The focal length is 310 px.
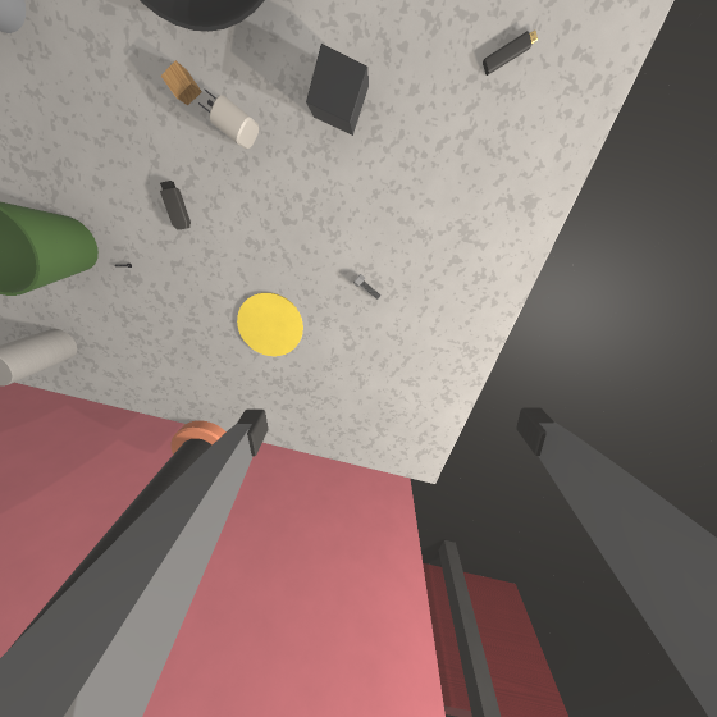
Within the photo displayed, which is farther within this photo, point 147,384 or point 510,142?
point 147,384

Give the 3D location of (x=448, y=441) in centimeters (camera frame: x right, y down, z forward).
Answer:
(13.5, 12.4, 46.0)

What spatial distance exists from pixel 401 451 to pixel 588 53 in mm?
487

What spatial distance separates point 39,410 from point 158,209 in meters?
0.487

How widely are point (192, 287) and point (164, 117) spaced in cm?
17.4

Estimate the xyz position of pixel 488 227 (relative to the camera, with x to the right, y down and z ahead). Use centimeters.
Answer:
(14.6, -14.7, 34.4)

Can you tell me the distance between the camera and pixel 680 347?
39.58 inches

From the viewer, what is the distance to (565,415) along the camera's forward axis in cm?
112.4

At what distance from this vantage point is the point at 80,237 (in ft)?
1.133

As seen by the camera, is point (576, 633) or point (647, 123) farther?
point (576, 633)

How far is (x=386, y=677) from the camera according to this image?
13.84 inches

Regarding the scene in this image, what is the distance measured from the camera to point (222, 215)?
0.351 m

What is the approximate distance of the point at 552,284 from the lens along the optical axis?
0.945 meters

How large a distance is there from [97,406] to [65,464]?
153mm

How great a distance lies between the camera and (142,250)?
0.370 m

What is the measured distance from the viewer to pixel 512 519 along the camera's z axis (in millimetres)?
1339

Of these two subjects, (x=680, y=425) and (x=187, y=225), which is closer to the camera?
(x=187, y=225)
